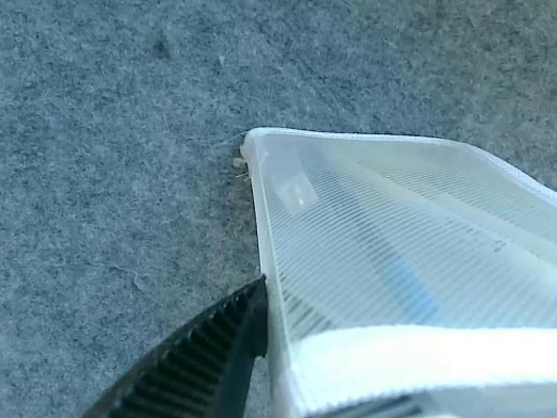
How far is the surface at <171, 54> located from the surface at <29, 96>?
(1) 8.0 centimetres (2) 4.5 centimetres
(1)
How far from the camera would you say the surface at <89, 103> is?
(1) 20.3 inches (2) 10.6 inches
(2)
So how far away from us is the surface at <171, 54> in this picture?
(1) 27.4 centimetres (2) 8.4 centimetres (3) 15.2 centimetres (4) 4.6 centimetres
(1)
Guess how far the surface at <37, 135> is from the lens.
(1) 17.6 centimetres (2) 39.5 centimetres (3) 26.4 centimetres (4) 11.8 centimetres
(3)
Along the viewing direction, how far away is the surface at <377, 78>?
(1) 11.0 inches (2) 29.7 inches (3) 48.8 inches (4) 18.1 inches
(1)
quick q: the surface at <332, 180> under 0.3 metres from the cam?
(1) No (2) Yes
(2)
